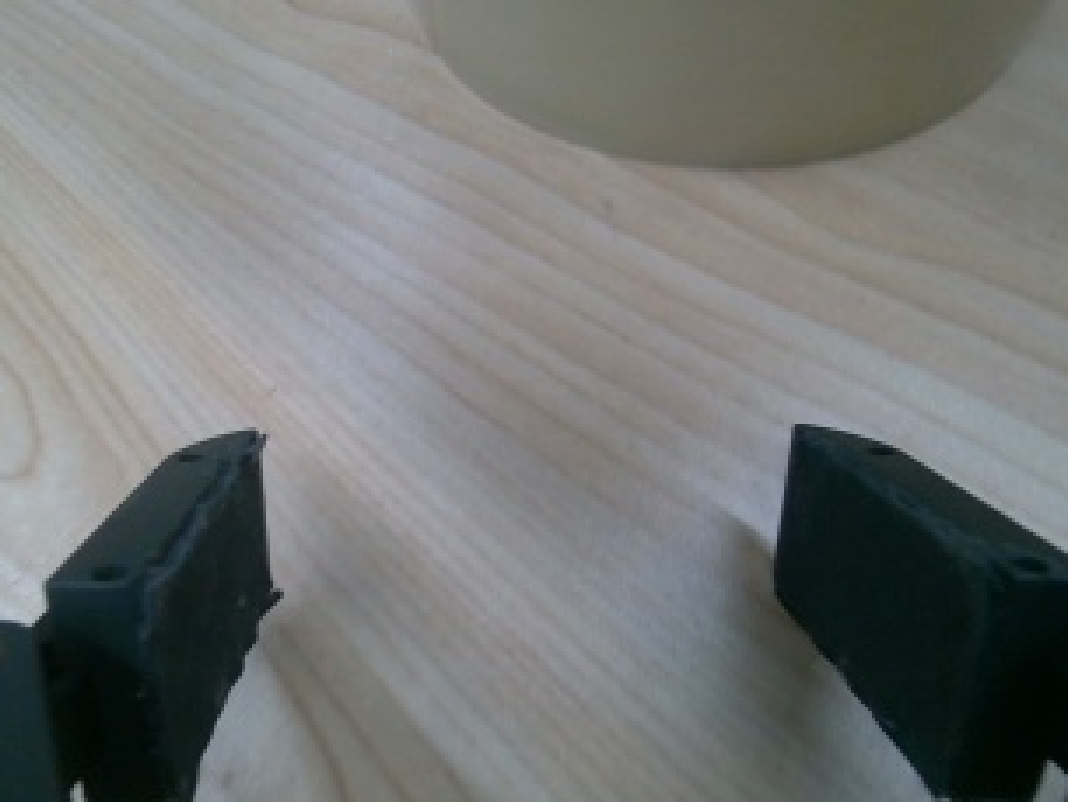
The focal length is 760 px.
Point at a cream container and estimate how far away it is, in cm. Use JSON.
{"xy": [733, 82], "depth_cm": 12.7}
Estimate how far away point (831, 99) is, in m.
0.130
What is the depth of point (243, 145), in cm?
15.8
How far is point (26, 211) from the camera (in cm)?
15.3
